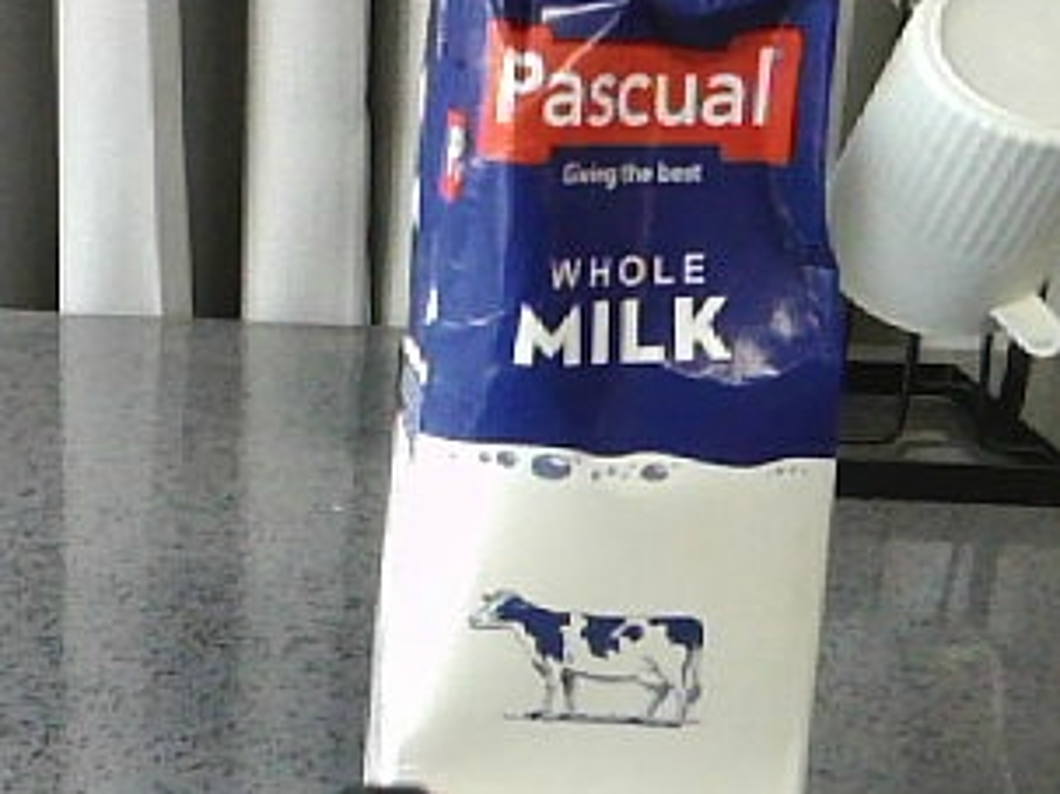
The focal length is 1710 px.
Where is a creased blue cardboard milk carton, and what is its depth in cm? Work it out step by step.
Pixel: (617, 452)
Edges: (406, 399), (835, 435)
Size in pixels = √((835 - 406)² + (435 - 399)²) = 431 px
Physical size ≈ 6.8 cm
Distance from the camera = focal length · physical size / size in pixels = 1710 · 6.8 / 431 = 27.0 cm
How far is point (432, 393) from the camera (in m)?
0.273
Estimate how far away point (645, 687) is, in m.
0.281
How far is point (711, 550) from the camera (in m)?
0.272
